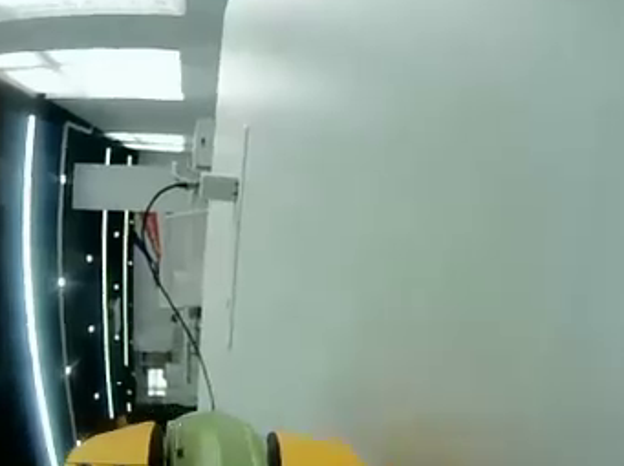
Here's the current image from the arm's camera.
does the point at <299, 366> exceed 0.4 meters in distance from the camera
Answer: no
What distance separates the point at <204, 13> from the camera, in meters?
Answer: Roughly 1.825 meters.
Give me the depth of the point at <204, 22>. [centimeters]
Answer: Roughly 194.1 centimeters.
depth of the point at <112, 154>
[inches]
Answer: About 209.1 inches from the camera.
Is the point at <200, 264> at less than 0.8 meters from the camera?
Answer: no
